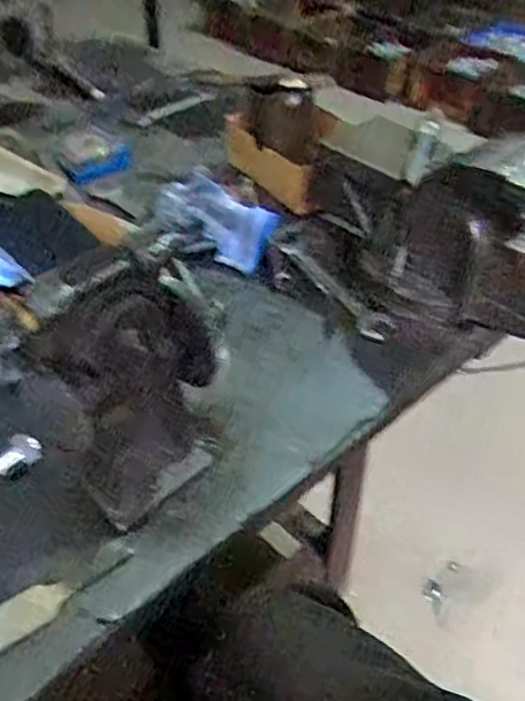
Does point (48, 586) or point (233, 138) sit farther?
point (233, 138)

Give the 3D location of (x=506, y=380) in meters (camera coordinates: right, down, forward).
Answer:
(0.522, 0.064, 1.476)

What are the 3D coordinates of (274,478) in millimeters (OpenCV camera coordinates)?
(9, 91, 498)

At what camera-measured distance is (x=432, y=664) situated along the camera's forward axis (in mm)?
1010

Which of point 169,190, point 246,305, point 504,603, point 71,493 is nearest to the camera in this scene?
point 71,493

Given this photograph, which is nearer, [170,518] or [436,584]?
[170,518]

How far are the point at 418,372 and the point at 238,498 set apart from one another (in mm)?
224

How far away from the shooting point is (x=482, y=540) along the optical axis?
3.691 feet

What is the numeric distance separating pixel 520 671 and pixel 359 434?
2.289 feet

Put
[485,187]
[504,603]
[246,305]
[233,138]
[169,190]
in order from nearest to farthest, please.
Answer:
[485,187] < [246,305] < [169,190] < [233,138] < [504,603]

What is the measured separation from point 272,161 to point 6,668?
0.57m

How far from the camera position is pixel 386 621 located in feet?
3.39

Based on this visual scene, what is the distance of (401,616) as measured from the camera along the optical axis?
1.05m

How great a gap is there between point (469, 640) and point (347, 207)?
716 mm

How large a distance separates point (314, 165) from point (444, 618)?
0.74 m

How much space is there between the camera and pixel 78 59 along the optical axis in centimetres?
104.7

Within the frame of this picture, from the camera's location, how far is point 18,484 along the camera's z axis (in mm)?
479

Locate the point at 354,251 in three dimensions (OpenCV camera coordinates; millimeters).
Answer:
(91, -99, 692)

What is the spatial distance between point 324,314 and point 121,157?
36.0 cm

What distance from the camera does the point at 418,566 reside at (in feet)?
3.60

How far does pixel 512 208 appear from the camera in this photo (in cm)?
54.7

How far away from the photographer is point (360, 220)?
27.01 inches

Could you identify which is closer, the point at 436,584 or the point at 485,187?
the point at 485,187
